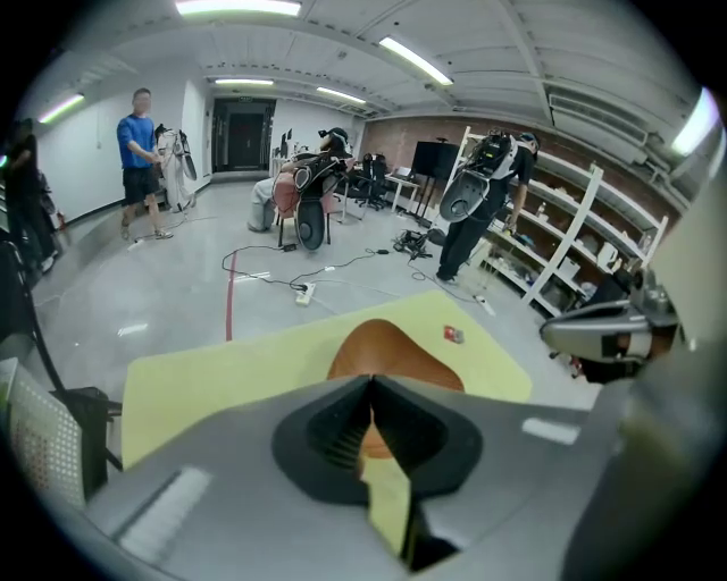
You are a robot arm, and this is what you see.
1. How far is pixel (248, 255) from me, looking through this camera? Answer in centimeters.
~125.8 cm
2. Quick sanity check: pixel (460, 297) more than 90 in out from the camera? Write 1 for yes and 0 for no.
0
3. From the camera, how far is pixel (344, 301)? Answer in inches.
~44.3 in
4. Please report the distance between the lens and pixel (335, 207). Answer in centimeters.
~295.4 cm
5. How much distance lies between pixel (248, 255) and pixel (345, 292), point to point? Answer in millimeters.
~912 mm
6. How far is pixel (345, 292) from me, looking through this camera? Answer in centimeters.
~119.5 cm
